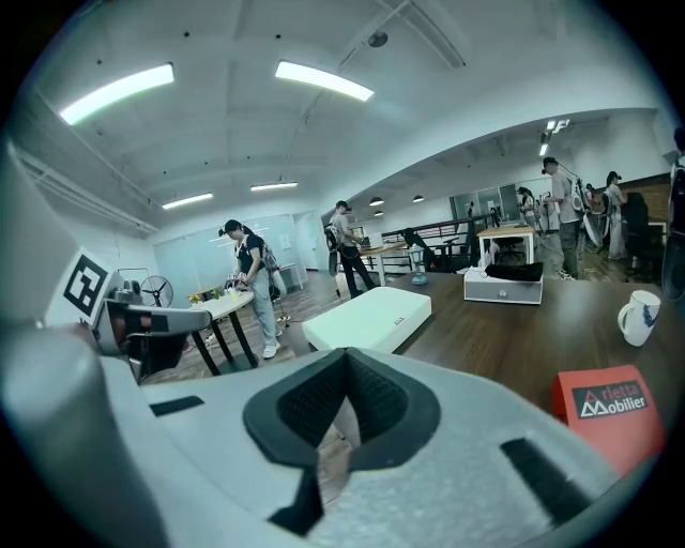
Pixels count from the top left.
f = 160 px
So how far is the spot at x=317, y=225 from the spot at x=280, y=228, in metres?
1.27
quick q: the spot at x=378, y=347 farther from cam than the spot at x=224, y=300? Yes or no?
no
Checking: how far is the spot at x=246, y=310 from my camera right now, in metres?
3.45
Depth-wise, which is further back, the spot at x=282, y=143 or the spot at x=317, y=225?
spot at x=317, y=225
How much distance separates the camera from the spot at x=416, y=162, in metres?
2.41
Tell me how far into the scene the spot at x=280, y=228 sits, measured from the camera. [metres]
4.82
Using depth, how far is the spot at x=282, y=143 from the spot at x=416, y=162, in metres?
3.13
